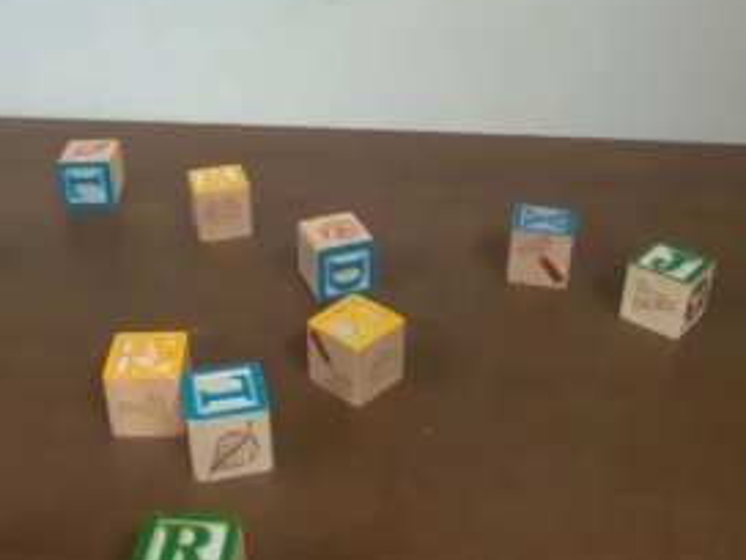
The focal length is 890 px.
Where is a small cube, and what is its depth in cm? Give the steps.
Position in the image: (670, 275)
Edges: (653, 331), (679, 250)
Size in the image = sqrt((679 - 653)**2 + (331 - 250)**2) = 85 px
True size ~ 4.0 cm
Distance = focal length * true size / size in the image = 890 * 4.0 / 85 = 41.9 cm
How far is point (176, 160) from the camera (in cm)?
58.7
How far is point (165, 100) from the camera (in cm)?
63.7
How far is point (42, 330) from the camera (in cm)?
42.3
